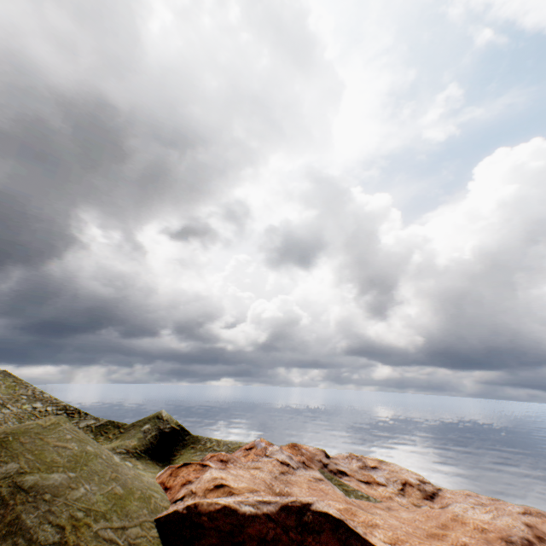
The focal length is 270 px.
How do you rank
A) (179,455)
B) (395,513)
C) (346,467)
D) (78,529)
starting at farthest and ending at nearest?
(346,467), (179,455), (395,513), (78,529)

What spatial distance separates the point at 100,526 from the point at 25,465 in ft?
17.1

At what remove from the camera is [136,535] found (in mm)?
14688

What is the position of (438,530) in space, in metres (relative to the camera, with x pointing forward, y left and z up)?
(24.12, -14.59, -22.73)

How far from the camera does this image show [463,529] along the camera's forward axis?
81.1 ft

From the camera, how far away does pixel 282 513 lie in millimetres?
16859

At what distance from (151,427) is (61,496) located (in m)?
23.1

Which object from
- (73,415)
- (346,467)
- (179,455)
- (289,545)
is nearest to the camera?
(289,545)

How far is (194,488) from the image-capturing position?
18.8 meters

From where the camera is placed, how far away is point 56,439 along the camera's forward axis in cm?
1712

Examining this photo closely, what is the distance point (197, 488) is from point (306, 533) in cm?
768

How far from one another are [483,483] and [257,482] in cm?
7857

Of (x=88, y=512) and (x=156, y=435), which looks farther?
(x=156, y=435)

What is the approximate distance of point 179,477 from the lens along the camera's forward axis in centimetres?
2119

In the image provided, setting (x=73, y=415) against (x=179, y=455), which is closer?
(x=179, y=455)

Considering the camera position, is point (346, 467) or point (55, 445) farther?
point (346, 467)

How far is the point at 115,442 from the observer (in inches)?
1339

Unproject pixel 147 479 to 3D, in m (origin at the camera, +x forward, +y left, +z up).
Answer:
(20.39, 9.40, -15.45)

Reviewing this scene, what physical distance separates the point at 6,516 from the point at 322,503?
16279 millimetres

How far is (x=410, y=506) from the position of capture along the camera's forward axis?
3145 centimetres

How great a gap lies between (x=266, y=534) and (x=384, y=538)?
833 cm

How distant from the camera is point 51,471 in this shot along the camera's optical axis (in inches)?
589

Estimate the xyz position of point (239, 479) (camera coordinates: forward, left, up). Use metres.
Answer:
(21.22, 2.62, -16.08)
